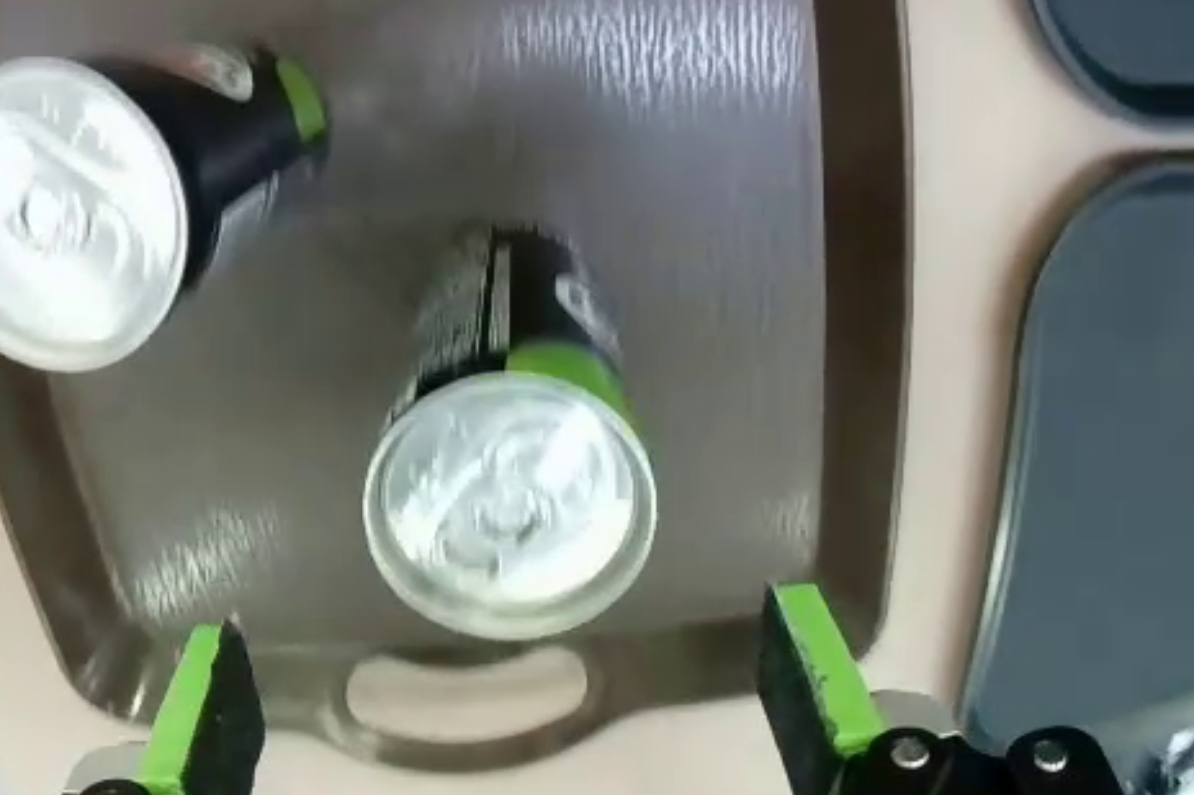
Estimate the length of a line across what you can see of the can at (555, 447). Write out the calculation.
Actual span ≈ 4.7 cm
Edge pixels: (399, 397), (651, 478)
Span in pixels = sqrt((651 - 399)^2 + (478 - 397)^2) = 265 px
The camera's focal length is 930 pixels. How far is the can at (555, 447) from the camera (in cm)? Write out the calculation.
Depth = focal length * actual span / span in pixels = 930 * 4.7 / 265 = 16.5 cm
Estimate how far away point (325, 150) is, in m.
0.255
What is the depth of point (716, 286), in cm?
26.7
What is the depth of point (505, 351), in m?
0.165
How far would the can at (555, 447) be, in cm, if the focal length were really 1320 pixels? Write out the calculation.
Depth = focal length * actual span / span in pixels = 1320 * 4.7 / 265 = 23.4 cm
